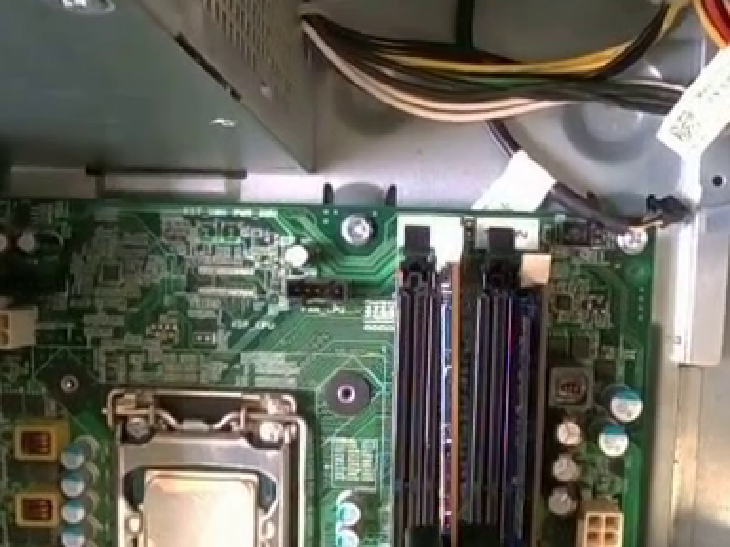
Please tell me the depth of the surface at x=508, y=253 as seen from the camera. (in centimetres) Tell me briefly.
Its depth is about 18.3 centimeters.
Tell me how far into the scene the surface at x=179, y=169 sits, measured from the camera. (in centimetres) Tell me briefly.
It's 20.5 centimeters away.
What's the distance between the surface at x=2, y=544 and the surface at x=508, y=253, in centimetres? Tell me briefly.
Around 15.8 centimeters.
